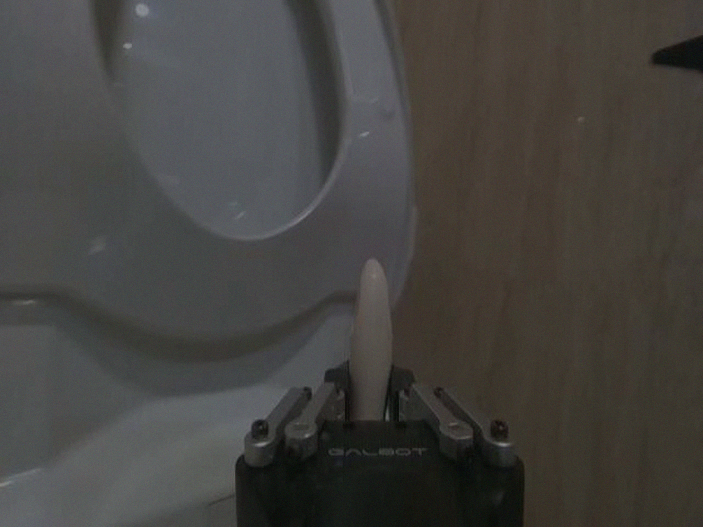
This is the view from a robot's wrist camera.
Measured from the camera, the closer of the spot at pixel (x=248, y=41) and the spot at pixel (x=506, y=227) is the spot at pixel (x=248, y=41).
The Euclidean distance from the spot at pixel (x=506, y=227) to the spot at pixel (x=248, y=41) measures 46.8 cm.
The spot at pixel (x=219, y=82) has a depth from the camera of 32.8 cm.
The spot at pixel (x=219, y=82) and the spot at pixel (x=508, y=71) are 51.4 cm apart.
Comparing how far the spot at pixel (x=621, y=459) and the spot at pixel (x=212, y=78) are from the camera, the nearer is the spot at pixel (x=212, y=78).
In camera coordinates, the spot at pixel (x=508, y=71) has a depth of 62.6 cm.
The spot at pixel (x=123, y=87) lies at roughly 27.7 cm from the camera.
